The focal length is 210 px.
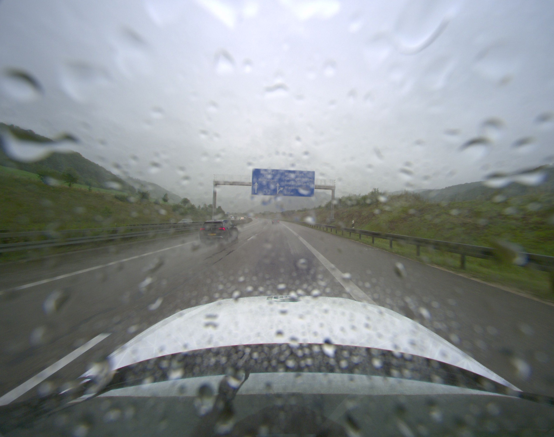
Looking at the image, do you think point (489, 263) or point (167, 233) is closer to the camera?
point (489, 263)

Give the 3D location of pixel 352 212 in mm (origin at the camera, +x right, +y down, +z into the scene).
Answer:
(12041, -808, 34579)

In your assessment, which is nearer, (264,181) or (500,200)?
(500,200)

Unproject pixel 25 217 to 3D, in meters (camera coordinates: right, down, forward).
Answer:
(-34.25, 0.07, 27.79)

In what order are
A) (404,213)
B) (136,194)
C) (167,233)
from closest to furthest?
(404,213), (167,233), (136,194)

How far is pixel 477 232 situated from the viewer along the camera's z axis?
32.1 ft

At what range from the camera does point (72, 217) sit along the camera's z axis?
34812mm

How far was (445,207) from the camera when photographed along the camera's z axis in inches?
593

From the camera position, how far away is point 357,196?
4192 centimetres

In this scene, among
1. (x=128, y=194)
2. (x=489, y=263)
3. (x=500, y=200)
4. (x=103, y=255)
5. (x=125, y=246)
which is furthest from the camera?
(x=128, y=194)

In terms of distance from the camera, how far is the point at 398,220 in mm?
18422

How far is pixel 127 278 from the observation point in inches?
212

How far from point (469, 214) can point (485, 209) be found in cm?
72

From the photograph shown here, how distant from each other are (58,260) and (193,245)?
19.7 ft

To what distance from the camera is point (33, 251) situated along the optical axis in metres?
9.52

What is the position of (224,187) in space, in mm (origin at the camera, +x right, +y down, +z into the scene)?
(-9502, -4921, 34916)

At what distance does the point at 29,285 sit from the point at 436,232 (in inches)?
674

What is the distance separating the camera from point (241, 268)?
630 cm

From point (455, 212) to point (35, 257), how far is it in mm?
22117

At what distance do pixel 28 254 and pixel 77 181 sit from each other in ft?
175

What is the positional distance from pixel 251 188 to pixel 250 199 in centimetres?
188

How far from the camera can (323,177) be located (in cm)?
3576

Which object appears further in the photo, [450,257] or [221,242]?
[221,242]
